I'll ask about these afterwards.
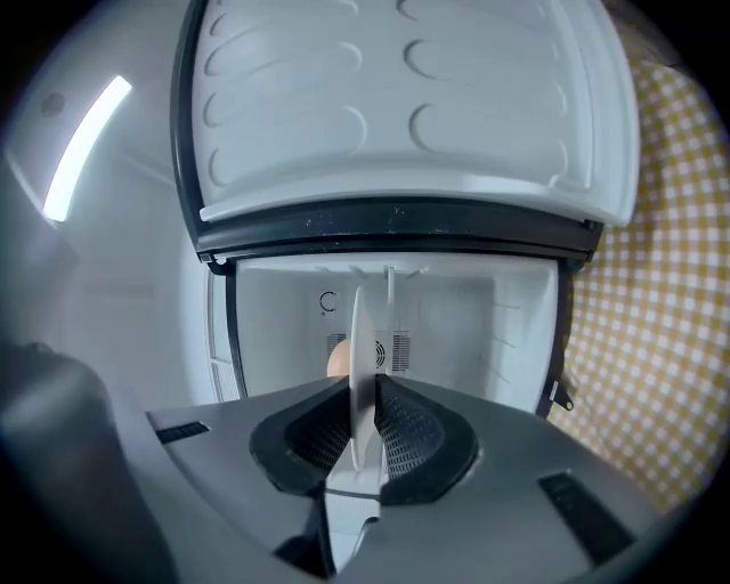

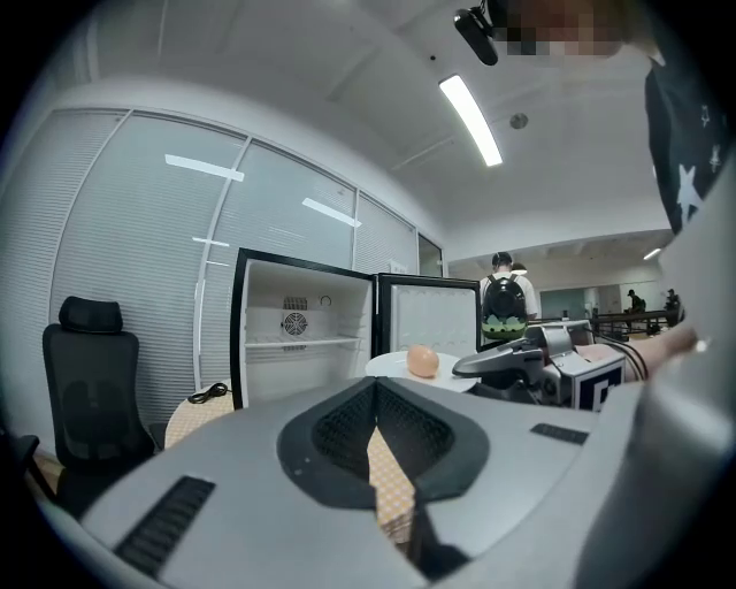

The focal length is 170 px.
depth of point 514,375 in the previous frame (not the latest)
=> 20.9 cm.
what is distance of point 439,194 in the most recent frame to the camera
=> 311.0 cm.
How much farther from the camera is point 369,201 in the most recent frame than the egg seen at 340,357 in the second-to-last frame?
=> 162.3 cm.
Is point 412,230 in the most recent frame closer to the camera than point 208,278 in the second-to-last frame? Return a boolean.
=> False
